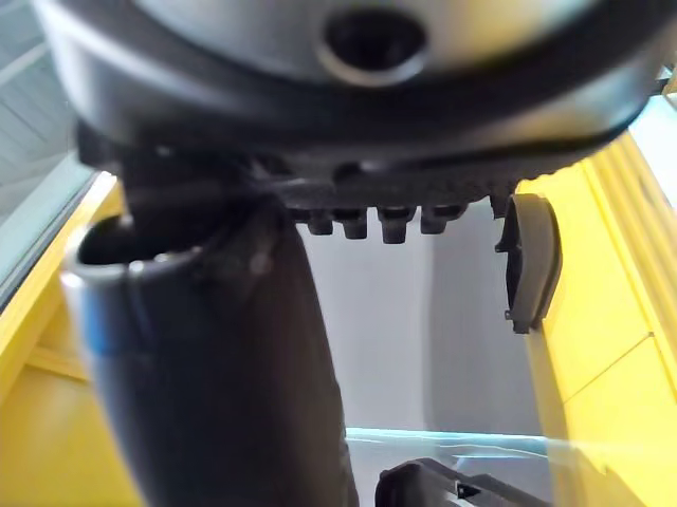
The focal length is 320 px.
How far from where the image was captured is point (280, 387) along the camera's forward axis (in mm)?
61

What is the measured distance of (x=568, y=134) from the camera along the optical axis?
0.061 m

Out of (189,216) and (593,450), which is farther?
(593,450)

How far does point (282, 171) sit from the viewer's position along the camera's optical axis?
6.2 cm

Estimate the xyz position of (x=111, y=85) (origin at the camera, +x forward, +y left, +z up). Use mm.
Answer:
(52, 39, 29)

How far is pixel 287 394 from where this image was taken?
0.062m

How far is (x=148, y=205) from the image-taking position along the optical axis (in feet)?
0.191

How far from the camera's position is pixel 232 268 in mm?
51

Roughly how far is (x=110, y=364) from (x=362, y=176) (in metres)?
0.054

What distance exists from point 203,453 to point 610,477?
27.2 cm

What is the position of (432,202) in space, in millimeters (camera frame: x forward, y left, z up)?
(76, -21, 14)

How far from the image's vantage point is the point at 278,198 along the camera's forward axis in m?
0.066

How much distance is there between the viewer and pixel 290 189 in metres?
0.066

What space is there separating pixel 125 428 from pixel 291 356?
3.0 centimetres

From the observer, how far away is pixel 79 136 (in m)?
0.061

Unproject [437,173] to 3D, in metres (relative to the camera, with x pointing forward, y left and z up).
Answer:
(0.063, -0.018, 0.017)

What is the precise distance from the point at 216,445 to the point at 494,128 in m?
0.075

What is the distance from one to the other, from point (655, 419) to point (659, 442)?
0.010 m

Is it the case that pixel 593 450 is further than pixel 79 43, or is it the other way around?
pixel 593 450

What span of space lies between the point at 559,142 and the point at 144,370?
0.085m
